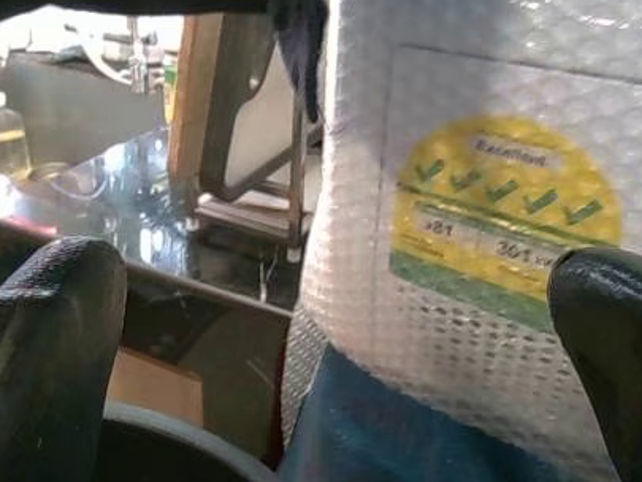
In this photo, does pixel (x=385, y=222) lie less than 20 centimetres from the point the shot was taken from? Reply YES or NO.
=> NO
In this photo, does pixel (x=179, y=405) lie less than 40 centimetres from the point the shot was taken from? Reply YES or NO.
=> NO
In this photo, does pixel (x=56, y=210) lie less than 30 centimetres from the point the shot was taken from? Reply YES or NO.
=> NO
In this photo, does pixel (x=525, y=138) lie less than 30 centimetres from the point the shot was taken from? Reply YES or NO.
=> YES
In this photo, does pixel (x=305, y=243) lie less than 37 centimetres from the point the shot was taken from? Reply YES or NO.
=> NO
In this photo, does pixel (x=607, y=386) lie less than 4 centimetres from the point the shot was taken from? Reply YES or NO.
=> NO
